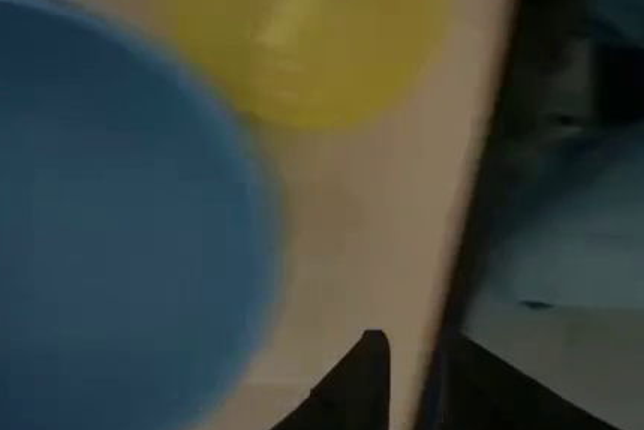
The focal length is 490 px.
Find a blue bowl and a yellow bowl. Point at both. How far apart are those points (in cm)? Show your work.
Blue bowl: pixel (86, 235), depth ≈ 22.9 cm
Yellow bowl: pixel (312, 56), depth ≈ 23.3 cm
Offset across the image ≈ 13.8 cm
Depth offset = 23.3 − 22.9 = 0.4 cm
Distance = √(offset across the image² + depth offset²) = √(13.8² + 0.4²) = 13.8 cm
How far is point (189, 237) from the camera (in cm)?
23.5
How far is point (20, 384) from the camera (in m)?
0.23
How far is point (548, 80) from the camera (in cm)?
26.5
